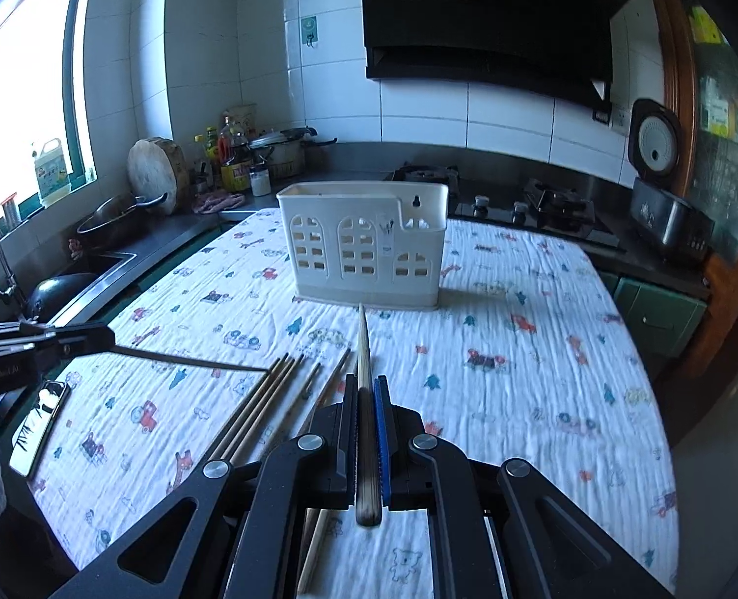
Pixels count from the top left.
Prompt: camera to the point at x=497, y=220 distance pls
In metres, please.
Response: 0.680 m

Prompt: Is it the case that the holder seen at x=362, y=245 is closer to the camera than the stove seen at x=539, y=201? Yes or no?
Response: yes

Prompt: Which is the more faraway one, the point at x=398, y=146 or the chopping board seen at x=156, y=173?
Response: the point at x=398, y=146

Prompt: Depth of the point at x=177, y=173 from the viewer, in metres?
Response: 0.738 m

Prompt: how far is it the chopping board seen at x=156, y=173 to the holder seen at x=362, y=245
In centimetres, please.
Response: 87.6 cm

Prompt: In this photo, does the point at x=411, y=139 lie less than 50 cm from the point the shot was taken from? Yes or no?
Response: no

